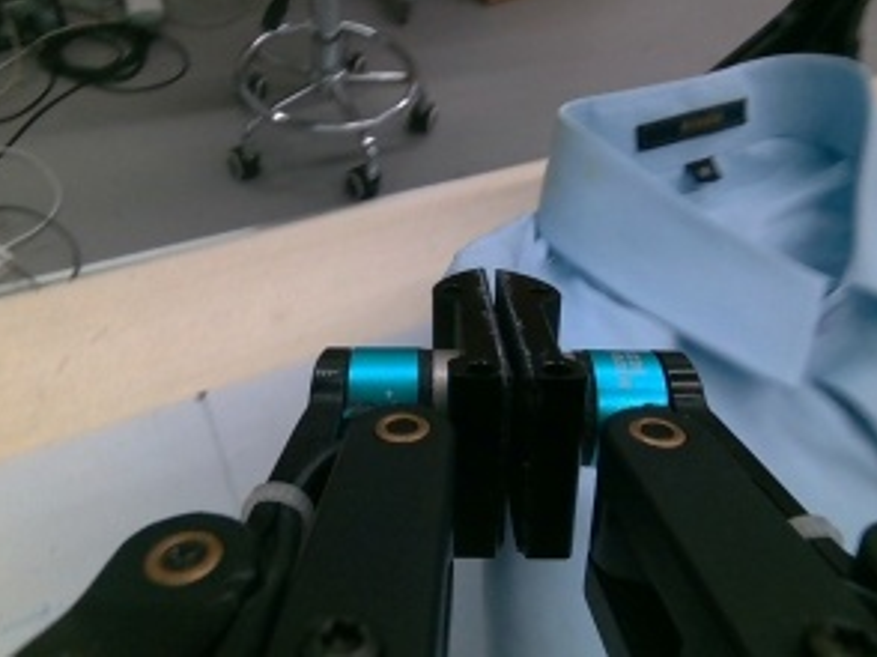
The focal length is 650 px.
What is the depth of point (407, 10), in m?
1.533
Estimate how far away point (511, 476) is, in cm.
9.0
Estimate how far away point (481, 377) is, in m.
0.085
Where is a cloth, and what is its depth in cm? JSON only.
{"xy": [794, 234], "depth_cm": 24.4}
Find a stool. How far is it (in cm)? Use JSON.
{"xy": [344, 97], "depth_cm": 113.2}
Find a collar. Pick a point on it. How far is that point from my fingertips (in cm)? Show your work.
Where the fingertips would meet: pixel (485, 341), depth ≈ 11.4 cm
Collar: pixel (678, 261), depth ≈ 21.7 cm
Ahead = object depth − fingertip depth = 21.7 − 11.4 = 10.3 cm
Right of the fingertips ≈ 7.4 cm
Down from the fingertips ≈ -2.0 cm
Distance = √(ahead² + right² + down²) = √(10.3² + 7.4² + (-2.0)²) = 12.8 cm
